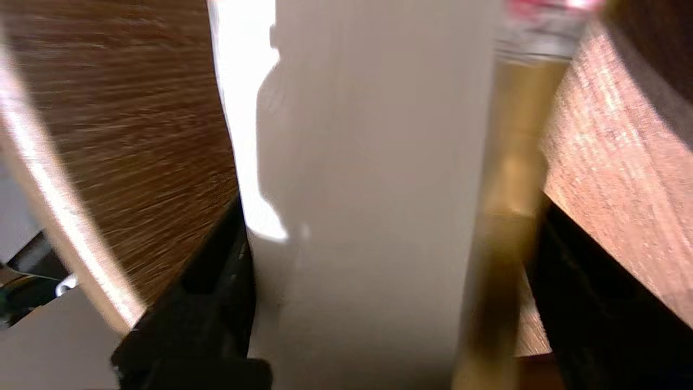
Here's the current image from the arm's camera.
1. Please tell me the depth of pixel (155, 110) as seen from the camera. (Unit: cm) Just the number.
12.6
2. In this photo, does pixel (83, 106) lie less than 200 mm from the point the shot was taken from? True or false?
true
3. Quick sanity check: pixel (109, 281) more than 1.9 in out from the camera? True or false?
true
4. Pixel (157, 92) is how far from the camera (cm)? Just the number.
12.6
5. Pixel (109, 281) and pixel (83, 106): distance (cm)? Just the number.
5.4
